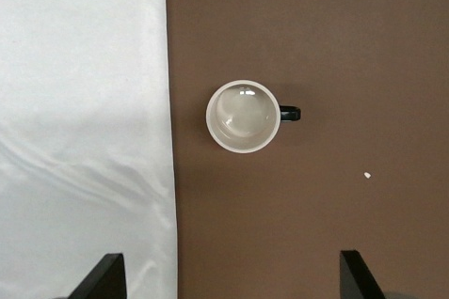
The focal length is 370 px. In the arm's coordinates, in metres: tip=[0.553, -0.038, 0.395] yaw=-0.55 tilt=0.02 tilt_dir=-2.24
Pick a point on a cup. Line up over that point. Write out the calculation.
Cup: pixel (246, 114)
Going straight down, the gripper lands at: (248, 129)
Gap right in the image ≈ -0.003 m
Gap up in the image ≈ 0.024 m
Image right, in the arm's axes = (cos(yaw), sin(yaw)) = (cos(-0.55), sin(-0.55)) = (0.853, -0.523)
Image up, in the arm's axes = (-sin(yaw), cos(yaw)) = (0.523, 0.853)
Move = gap right * image right + gap up * image up = -0.003 * (0.853, -0.523) + 0.024 * (0.523, 0.853) = (0.010, 0.022) m
Goal = tip + move = (0.553, -0.038) + (0.010, 0.022) = (0.563, -0.016) m
Length of the move = sqrt(0.010^2 + 0.022^2) = 0.024 m
Already lined up (within 0.02 m)? 0.024 >= 0.02, so no
